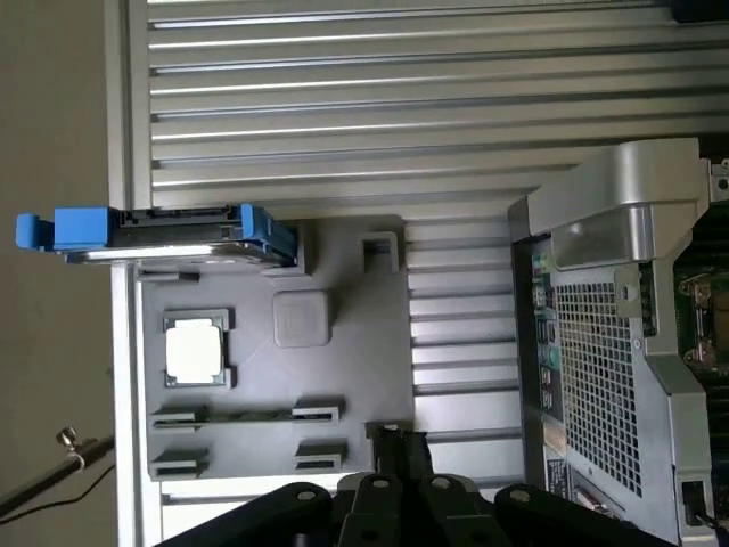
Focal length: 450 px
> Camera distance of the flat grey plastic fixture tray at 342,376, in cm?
It's roughly 36.5 cm from the lens.
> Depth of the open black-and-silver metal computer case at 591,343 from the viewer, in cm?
Maybe 26.6 cm.
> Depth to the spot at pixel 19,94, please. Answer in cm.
Estimated at 127.1 cm.
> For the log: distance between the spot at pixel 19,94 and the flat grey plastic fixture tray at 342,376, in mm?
Approximately 1459 mm.
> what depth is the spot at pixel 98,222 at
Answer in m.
I'd say 0.214 m.
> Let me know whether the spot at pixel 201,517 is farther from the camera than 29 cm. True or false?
true
